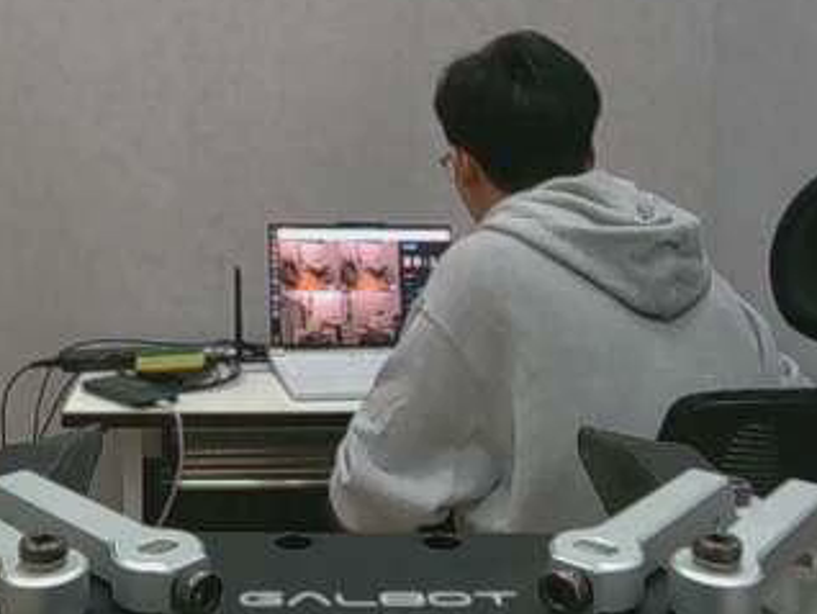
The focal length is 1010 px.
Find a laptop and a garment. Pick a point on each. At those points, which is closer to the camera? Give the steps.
Laptop: pixel (342, 283), depth ≈ 185.4 cm
Garment: pixel (576, 312), depth ≈ 104.1 cm
Depths: 104.1 < 185.4
Closer: garment
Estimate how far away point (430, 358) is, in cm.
106.4
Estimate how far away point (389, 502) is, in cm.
105.6
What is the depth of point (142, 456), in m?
1.760
